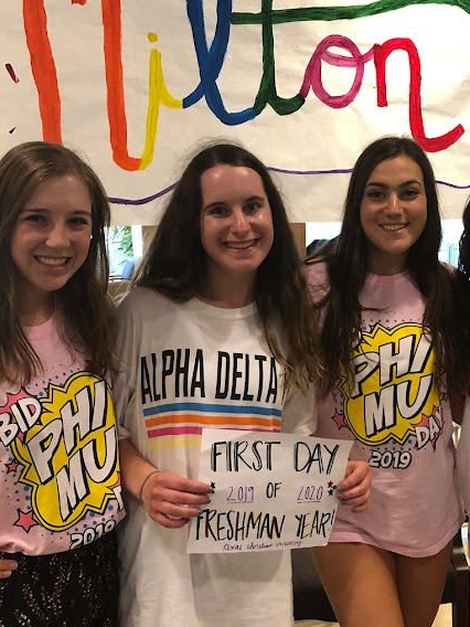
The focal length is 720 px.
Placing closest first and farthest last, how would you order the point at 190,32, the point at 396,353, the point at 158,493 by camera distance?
the point at 158,493
the point at 396,353
the point at 190,32

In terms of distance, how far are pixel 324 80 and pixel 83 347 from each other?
0.98m

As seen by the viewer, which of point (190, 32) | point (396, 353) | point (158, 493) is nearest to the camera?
point (158, 493)

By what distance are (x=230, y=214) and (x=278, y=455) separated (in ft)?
1.37

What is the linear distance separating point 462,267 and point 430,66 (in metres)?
0.62

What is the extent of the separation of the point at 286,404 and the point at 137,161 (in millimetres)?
720

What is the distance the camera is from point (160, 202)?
1.72 m

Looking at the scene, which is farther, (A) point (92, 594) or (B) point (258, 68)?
(B) point (258, 68)

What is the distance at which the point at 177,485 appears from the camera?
115cm

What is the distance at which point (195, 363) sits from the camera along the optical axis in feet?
4.01

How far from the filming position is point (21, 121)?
1629 millimetres

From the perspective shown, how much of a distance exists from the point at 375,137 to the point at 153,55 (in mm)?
587

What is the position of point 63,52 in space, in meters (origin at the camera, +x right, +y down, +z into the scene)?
(-0.38, -0.58, 1.63)

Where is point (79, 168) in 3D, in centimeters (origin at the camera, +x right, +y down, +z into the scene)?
(-25, -24, 119)

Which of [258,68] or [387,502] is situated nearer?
[387,502]

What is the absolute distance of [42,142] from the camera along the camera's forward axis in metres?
1.17

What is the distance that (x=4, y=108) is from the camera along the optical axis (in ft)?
5.30

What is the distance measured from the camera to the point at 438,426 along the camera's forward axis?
1436mm

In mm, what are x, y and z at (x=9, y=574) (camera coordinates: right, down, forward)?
(-343, 399, 1125)

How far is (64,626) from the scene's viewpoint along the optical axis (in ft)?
3.80

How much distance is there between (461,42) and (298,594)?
4.86 ft

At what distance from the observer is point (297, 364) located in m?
1.28

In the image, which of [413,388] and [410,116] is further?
[410,116]
